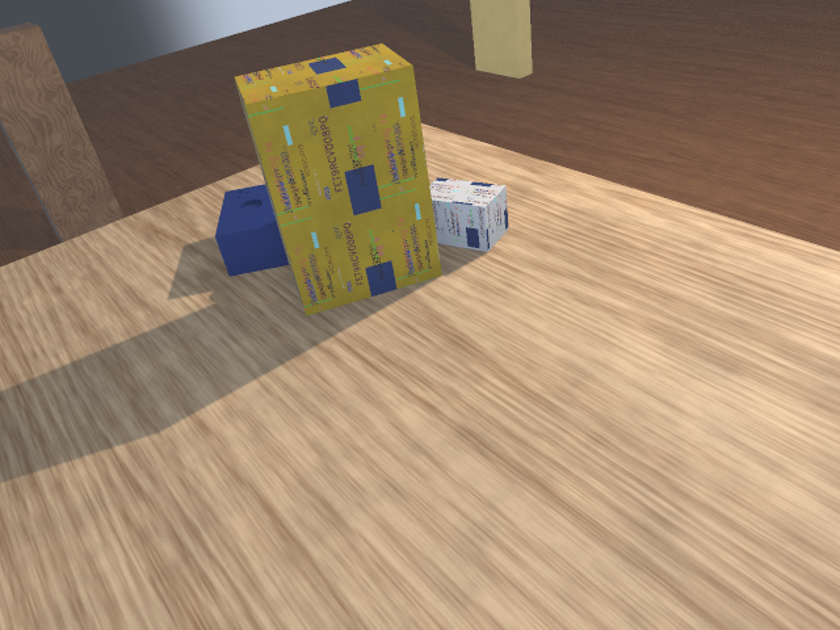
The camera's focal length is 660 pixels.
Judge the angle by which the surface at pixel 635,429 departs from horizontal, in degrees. 0°
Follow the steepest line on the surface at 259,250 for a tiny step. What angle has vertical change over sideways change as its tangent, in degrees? 90°
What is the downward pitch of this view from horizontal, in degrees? 35°
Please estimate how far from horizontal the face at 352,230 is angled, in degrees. 90°
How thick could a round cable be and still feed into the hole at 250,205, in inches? 1.4 inches
